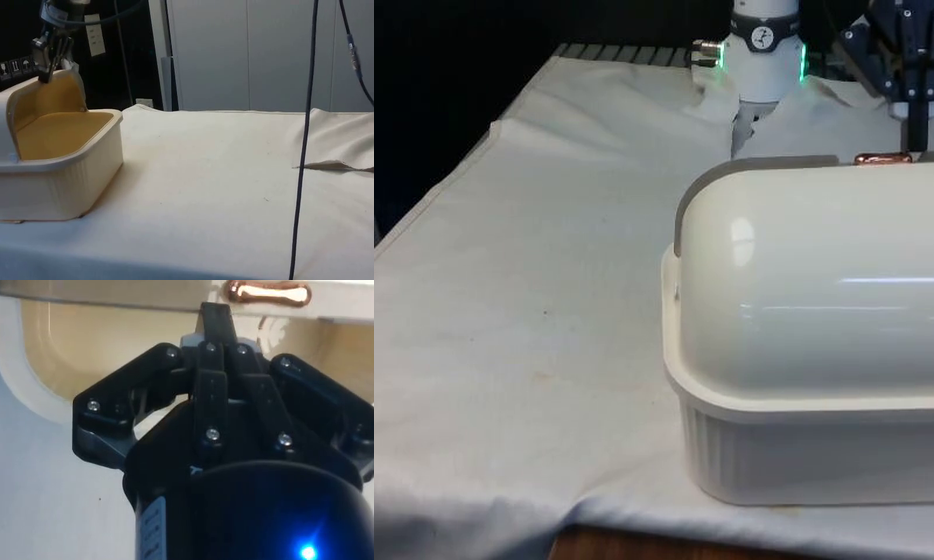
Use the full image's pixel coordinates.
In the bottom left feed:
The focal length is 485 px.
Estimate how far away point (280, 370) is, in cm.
17.9
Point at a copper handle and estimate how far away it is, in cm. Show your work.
Position in the image: (268, 292)
Endpoints: (225, 289), (311, 295)
Size in pixels = √((311 − 225)² + (295 − 289)²) = 86 px
Real size ≈ 4.5 cm
Distance from the camera = focal length × real size ÷ size in pixels = 485 × 4.5 ÷ 86 = 25.4 cm
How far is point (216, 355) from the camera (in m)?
0.176
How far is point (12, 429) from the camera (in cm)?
54.6
